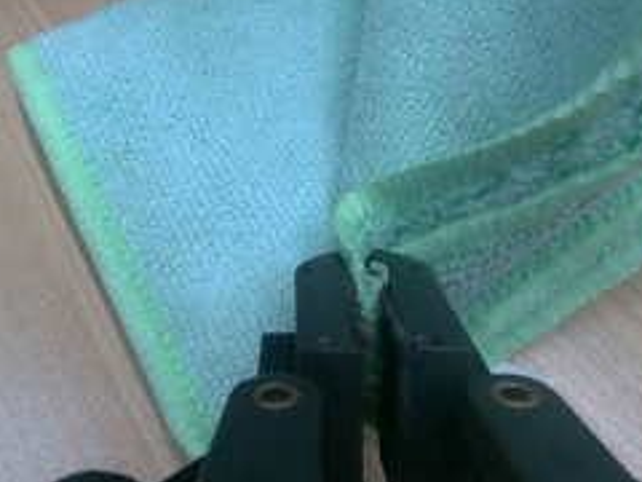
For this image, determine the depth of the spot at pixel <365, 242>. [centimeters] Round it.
10 centimeters

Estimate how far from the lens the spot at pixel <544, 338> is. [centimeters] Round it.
10 centimeters

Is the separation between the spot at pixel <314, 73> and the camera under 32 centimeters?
yes

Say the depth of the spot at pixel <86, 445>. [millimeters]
114 millimeters

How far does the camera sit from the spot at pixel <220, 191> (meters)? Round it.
0.12 meters

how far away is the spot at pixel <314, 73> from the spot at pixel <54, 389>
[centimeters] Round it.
9 centimeters

